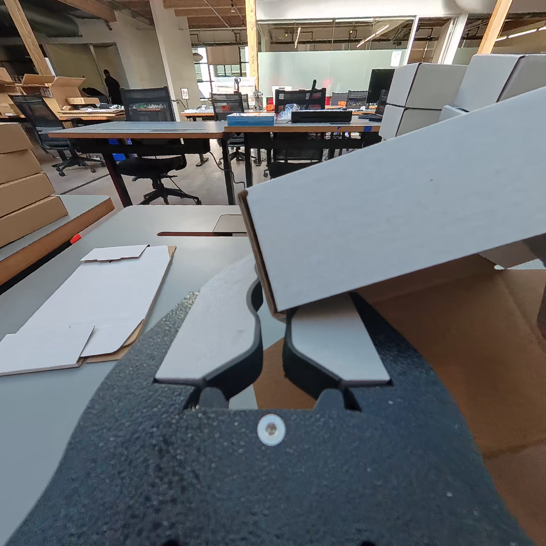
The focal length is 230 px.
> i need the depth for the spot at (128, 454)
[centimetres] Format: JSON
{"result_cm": 4.5}
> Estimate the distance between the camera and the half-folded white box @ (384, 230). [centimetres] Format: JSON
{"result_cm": 7.6}
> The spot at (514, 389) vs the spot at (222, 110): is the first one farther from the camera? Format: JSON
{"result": false}
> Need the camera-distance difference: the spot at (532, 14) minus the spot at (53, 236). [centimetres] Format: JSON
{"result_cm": 411.8}
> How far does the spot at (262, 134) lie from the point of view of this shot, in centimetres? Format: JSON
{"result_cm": 154.5}
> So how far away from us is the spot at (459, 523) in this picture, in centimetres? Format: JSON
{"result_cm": 3.8}
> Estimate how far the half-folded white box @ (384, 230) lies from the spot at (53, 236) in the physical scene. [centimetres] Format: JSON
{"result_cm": 60.4}
